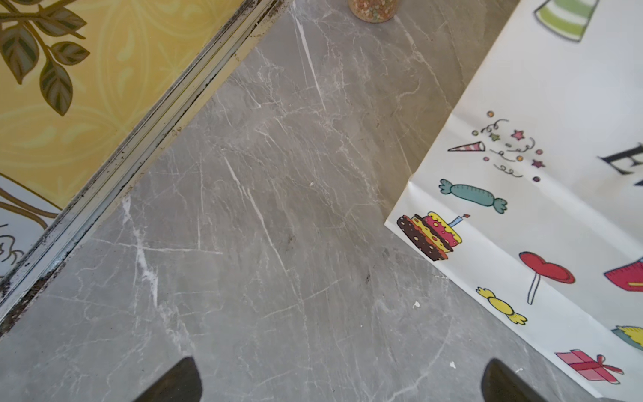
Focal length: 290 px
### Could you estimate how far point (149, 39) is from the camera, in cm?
About 32.9 cm

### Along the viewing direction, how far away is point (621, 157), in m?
About 0.096 m

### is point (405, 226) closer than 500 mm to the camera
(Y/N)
Y

